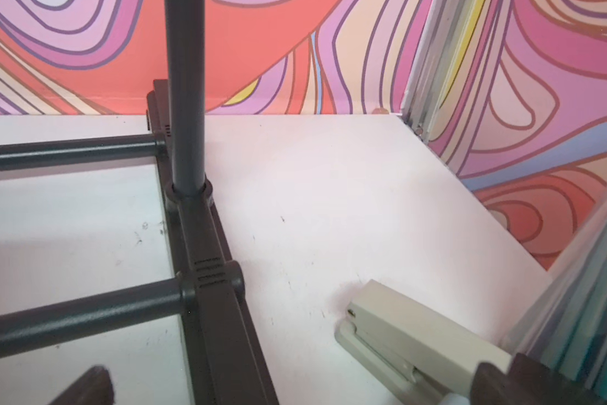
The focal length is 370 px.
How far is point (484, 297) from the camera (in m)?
0.27
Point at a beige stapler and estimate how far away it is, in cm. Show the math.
Pixel: (412, 335)
Edge pixels: (393, 394), (440, 314)
Span in pixels = √((440 − 393)² + (394 − 314)²) = 93 px
Real span ≈ 4.8 cm
Depth = focal length × real span / span in pixels = 370 × 4.8 / 93 = 19.1 cm
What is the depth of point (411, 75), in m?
0.52
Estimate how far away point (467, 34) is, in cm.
44.5
